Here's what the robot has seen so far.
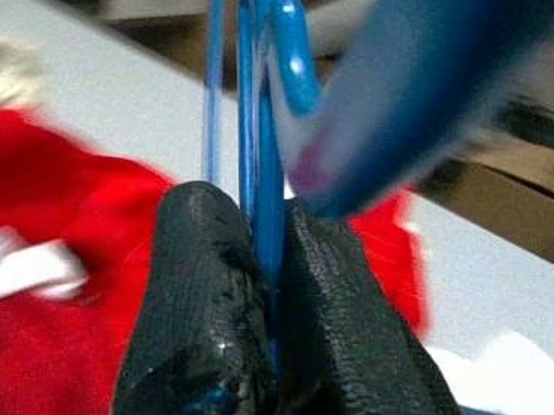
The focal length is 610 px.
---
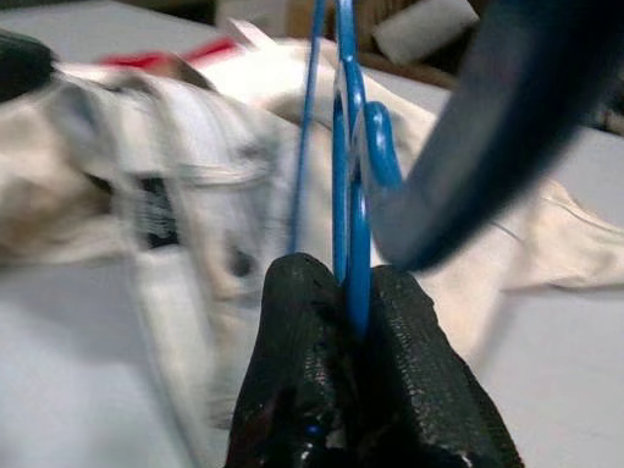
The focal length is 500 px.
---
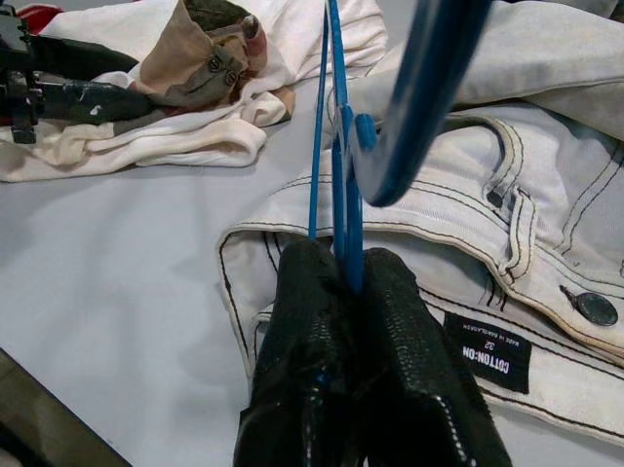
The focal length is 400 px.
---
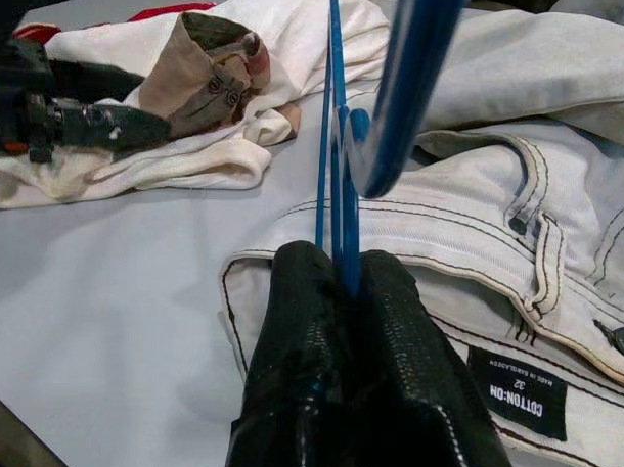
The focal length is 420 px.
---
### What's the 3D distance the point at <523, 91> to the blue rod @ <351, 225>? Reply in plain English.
172 mm

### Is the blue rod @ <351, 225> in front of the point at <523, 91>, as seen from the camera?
yes

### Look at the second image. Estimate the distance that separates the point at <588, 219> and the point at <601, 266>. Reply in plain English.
Around 45 mm.

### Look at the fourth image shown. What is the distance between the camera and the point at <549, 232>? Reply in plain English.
Somewhere near 179 mm.

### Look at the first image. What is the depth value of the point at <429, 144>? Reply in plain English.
The point at <429, 144> sits about 55 mm away.

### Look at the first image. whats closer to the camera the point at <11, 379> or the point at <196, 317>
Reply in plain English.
The point at <196, 317> is closest.

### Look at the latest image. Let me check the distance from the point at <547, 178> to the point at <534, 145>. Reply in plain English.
The distance is about 24 mm.

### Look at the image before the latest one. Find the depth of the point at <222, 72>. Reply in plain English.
Its depth is about 302 mm.

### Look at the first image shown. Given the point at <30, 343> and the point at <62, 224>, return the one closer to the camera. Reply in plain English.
The point at <30, 343> is nearer.

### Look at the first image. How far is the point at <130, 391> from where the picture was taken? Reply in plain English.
Somewhere near 60 mm.

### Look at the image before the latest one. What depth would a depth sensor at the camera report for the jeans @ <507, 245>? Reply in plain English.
It's roughly 172 mm from the lens.

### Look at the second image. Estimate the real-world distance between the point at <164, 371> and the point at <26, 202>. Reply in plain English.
Looks like 124 mm.

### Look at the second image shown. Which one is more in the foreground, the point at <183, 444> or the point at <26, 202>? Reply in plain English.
The point at <183, 444> is nearer.

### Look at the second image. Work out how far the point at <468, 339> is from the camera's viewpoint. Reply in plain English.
Roughly 244 mm.

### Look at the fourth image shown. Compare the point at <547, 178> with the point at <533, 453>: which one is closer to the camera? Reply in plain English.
The point at <533, 453> is closer to the camera.

